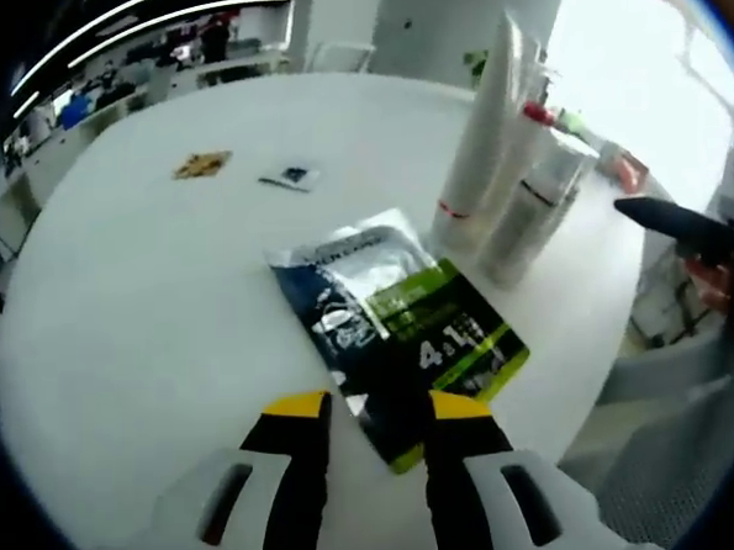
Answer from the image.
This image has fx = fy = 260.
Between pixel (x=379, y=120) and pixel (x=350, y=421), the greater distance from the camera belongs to pixel (x=379, y=120).
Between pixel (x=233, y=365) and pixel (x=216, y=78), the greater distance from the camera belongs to pixel (x=216, y=78).
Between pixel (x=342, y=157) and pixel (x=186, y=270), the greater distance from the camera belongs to pixel (x=342, y=157).
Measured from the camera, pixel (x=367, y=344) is 5.7 inches away.
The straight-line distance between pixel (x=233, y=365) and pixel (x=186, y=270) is 3.5 inches.
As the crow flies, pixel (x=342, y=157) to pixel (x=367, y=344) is 9.2 inches.
